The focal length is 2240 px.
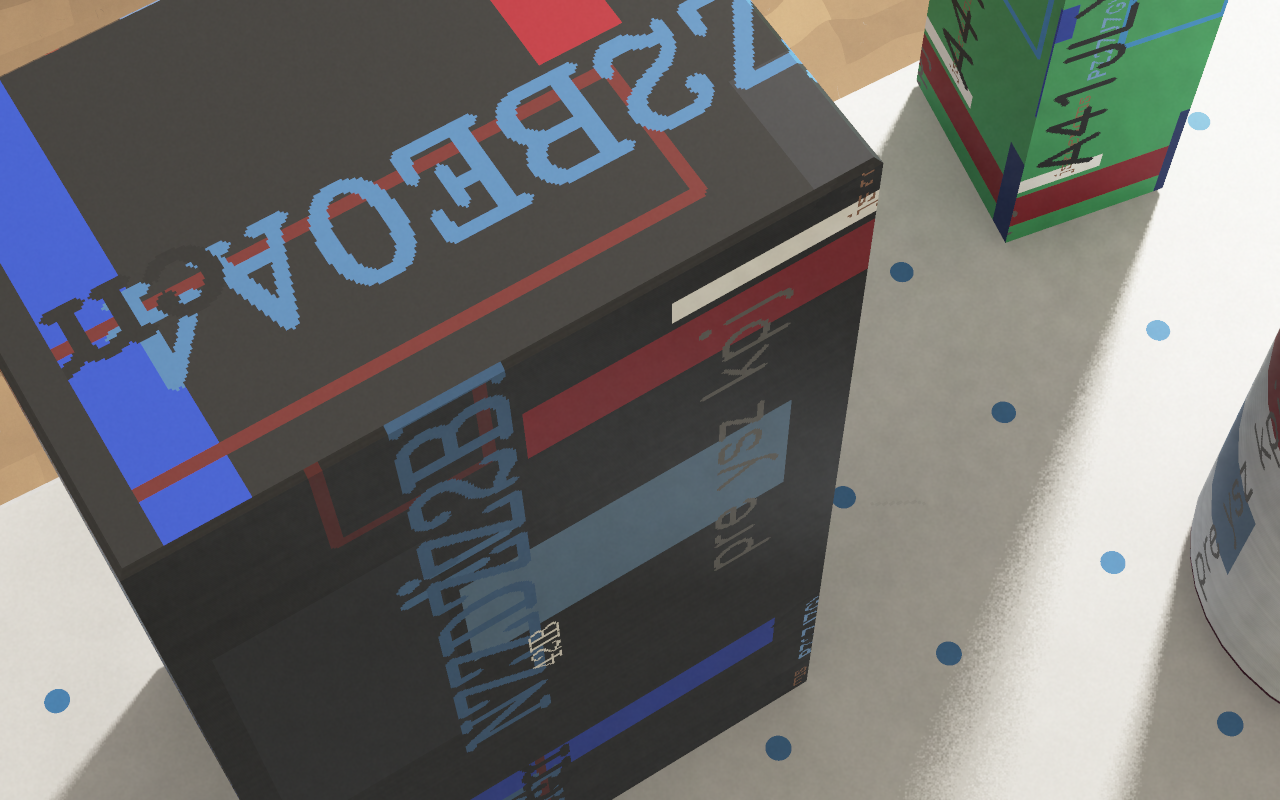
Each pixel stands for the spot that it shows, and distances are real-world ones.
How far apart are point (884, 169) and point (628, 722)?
13.9 cm

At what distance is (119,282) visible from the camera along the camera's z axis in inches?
9.44

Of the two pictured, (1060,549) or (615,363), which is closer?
(615,363)

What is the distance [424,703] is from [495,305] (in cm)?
7.8

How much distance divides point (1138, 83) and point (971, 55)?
3.3 cm

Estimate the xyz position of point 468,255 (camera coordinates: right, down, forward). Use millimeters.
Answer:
(-18, -16, 241)

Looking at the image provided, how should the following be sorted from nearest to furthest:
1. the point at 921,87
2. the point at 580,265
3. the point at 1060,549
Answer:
the point at 580,265
the point at 1060,549
the point at 921,87

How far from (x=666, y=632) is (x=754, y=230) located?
10.1 cm

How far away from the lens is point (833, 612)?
39.6cm

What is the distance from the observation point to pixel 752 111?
249mm

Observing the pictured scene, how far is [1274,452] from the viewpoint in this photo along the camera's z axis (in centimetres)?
34.1

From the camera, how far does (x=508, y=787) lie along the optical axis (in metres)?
0.34

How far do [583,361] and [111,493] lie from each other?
5.2 centimetres

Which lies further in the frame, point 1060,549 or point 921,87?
point 921,87

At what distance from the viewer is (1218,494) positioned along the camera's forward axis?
1.229ft

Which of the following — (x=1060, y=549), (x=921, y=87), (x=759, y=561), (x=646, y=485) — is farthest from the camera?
(x=921, y=87)

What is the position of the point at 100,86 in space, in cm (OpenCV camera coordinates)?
(-6.1, -3.5, 25.2)

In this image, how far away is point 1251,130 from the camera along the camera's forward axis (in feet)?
1.45

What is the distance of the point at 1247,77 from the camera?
1.469 ft

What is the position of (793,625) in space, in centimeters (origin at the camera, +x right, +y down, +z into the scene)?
(2.5, 3.6, 36.0)

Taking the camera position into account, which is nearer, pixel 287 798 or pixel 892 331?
pixel 287 798

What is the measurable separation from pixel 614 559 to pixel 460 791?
0.06m

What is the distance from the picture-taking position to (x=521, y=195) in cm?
24.4
